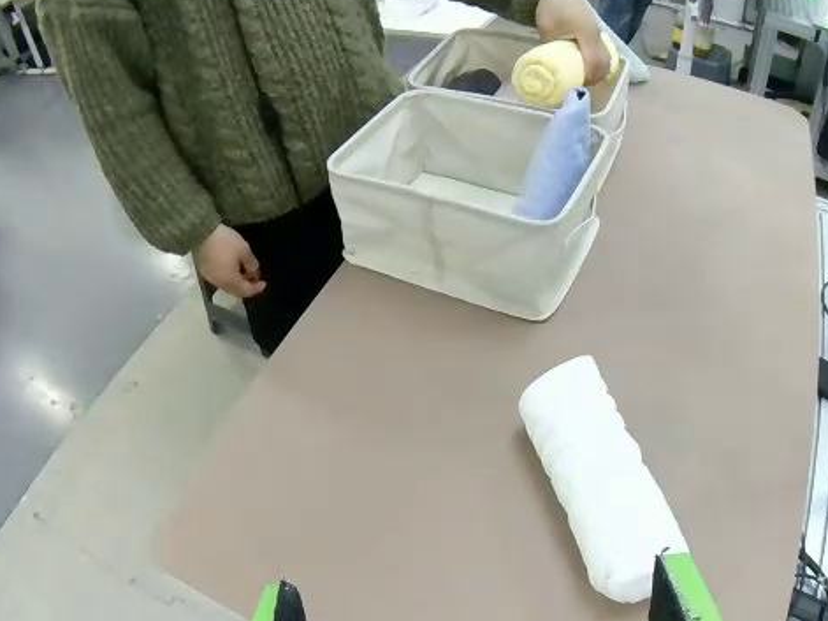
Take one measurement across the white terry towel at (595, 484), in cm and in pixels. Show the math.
True size ≈ 7.8 cm
Endpoints: (560, 500), (642, 464)
Apparent size = √((642 − 560)² + (500 − 464)²) = 90 px
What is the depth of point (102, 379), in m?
1.89
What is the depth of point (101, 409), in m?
1.80
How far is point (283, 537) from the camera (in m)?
0.58
